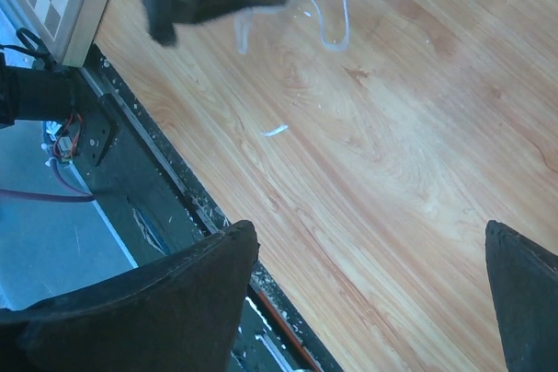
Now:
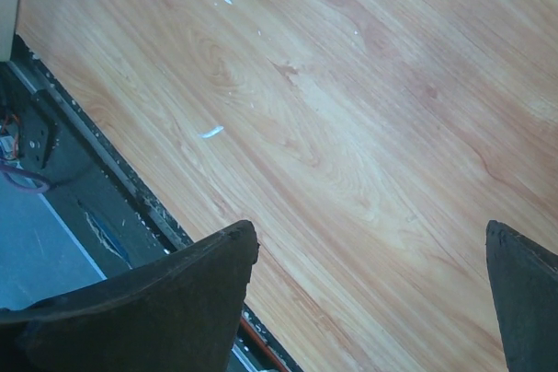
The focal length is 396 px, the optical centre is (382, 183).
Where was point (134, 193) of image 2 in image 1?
[183, 192]
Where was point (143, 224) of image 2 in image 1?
[191, 220]
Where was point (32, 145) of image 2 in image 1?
[92, 143]
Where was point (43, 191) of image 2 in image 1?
[92, 188]
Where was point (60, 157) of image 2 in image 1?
[115, 156]
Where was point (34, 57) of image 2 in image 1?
[104, 65]
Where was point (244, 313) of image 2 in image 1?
[281, 310]
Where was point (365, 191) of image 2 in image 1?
[425, 185]
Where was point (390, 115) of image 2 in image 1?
[454, 114]
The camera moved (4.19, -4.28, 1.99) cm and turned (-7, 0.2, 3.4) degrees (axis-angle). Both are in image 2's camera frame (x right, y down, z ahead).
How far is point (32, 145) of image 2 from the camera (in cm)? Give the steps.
In image 1: (92, 143)
Lens distortion: small
With the camera's turn undone = (92, 143) rotated by (7, -0.2, -3.4) degrees = (81, 111)
Shift in x = 81 − 32 = 49 px
Pixels from centre = 81 − 382 = -301 px
Depth = (focal length × move right − pixels from centre × move ahead) / shift = (396 × 4.19 − (-301) × 1.99) / 49 = (1659.24 − (-598.99)) / 49 = 2258.23 / 49 = 46.1 cm
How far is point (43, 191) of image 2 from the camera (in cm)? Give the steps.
In image 1: (92, 188)
Lens distortion: small
With the camera's turn undone = (92, 188) rotated by (7, -0.2, -3.4) degrees = (88, 157)
Shift in x = 88 − 43 = 45 px
Pixels from centre = 88 − 382 = -294 px
Depth = (focal length × move right − pixels from centre × move ahead) / shift = (396 × 4.19 − (-294) × 1.99) / 45 = (1659.24 − (-585.06)) / 45 = 2244.3 / 45 = 49.9 cm
